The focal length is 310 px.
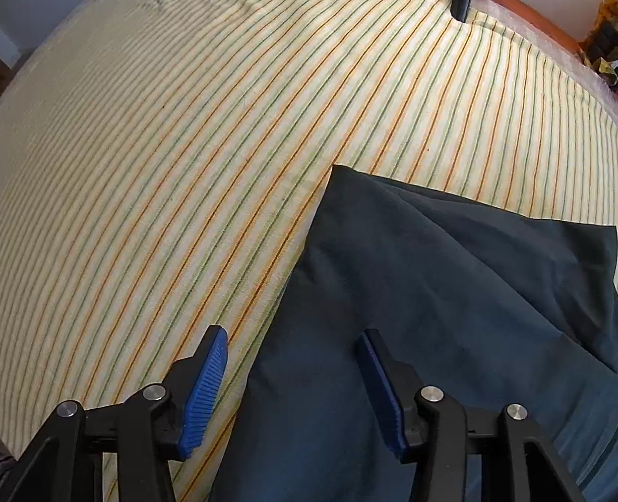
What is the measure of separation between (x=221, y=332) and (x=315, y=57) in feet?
0.50

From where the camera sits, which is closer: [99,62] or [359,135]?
[359,135]

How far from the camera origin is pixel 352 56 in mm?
152

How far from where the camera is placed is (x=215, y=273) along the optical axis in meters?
0.12

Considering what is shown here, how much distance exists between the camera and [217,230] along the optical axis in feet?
0.42

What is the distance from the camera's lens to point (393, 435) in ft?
0.22

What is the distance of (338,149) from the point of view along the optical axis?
13.8 cm

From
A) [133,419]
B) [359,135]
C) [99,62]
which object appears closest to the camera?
[133,419]

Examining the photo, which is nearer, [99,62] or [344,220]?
[344,220]

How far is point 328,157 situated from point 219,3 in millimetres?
171

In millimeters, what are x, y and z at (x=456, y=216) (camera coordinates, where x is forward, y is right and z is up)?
(132, 69, 16)

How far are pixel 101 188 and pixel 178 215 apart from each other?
0.06m

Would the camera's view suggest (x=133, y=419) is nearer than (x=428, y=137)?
Yes

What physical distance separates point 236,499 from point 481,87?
25.8 centimetres

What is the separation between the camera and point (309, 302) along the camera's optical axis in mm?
122

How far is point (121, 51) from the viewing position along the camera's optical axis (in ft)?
0.54

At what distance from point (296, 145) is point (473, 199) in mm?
90

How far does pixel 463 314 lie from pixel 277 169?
0.11 metres

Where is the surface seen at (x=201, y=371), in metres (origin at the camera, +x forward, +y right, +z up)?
(0.085, -0.033, -0.037)

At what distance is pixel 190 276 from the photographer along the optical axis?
0.12 m

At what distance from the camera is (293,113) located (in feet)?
0.47

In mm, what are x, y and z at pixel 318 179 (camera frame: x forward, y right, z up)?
(133, 4, 32)

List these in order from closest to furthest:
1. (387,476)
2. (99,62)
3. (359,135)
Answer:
(387,476), (359,135), (99,62)
